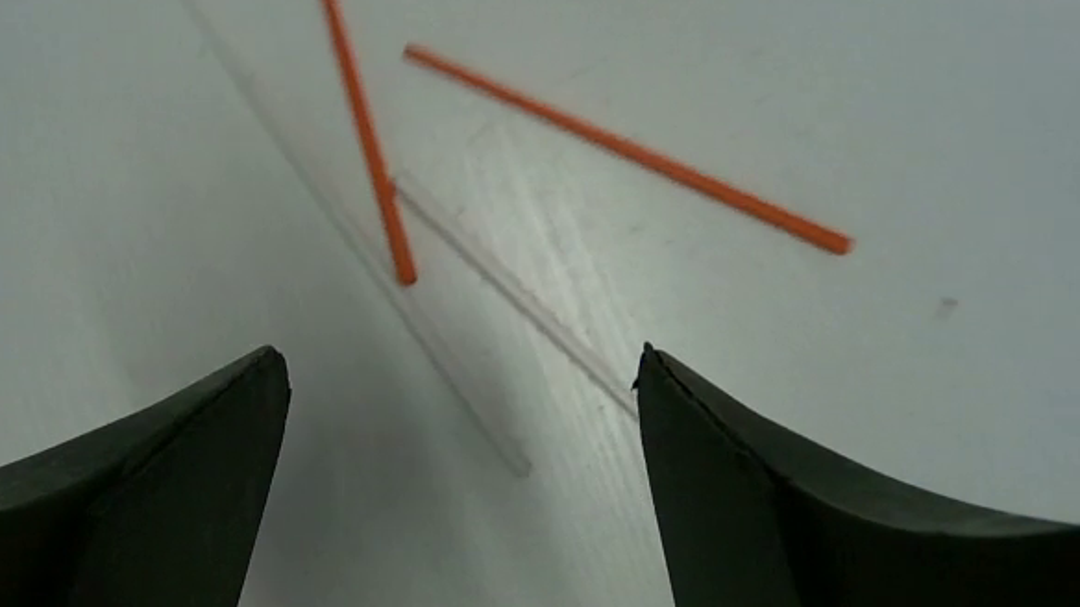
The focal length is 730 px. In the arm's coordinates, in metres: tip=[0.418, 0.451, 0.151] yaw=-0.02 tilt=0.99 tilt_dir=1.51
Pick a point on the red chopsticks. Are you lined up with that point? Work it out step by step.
Red chopsticks: pixel (344, 58)
Spot straight below the gripper: (456, 358)
Error right in the image ≈ -0.045 m
Error up in the image ≈ 0.114 m
Image right, in the arm's axes = (cos(yaw), sin(yaw)) = (cos(-0.02), sin(-0.02)) = (1.000, -0.020)
Image up, in the arm's axes = (-sin(yaw), cos(yaw)) = (0.020, 1.000)
Move = error right · image right + error up · image up = -0.045 · (1.000, -0.020) + 0.114 · (0.020, 1.000) = (-0.043, 0.115) m
New position = tip + move = (0.418, 0.451) + (-0.043, 0.115) = (0.375, 0.566) m
Length of the move = √((-0.043)² + 0.115²) = 0.123 m
Lined up (within 0.02 m)? 0.123 ≥ 0.02, so no
